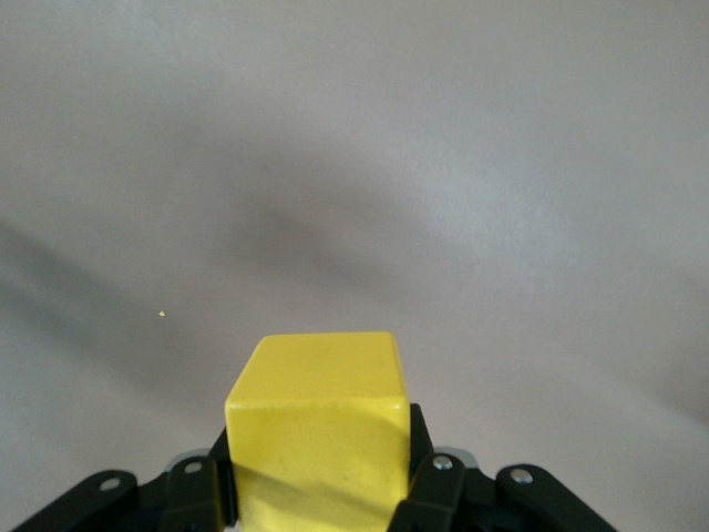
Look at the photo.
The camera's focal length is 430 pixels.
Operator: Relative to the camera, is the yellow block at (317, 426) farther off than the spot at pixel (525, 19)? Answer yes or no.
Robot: no
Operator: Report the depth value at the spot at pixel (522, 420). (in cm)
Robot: about 38.1 centimeters
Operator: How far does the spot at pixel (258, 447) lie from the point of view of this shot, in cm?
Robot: about 11.7 centimeters
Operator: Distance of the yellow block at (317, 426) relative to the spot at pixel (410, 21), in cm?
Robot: about 32.0 centimeters
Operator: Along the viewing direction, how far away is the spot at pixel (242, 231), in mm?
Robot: about 373 millimeters
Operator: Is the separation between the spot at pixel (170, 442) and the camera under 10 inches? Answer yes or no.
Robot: no
